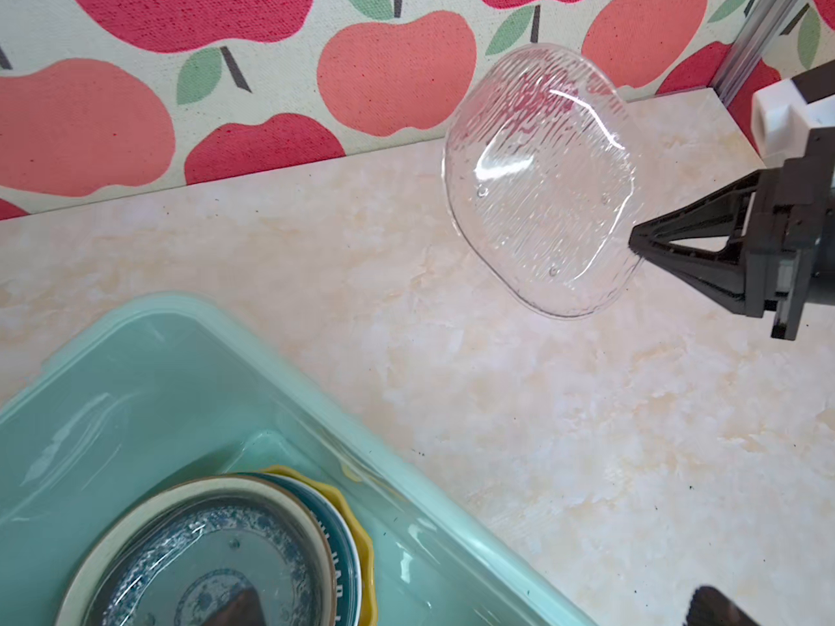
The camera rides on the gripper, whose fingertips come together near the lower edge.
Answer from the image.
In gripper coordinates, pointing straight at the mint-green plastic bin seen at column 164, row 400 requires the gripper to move down.
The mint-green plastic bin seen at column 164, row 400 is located 28 cm from the end effector's fingertips.
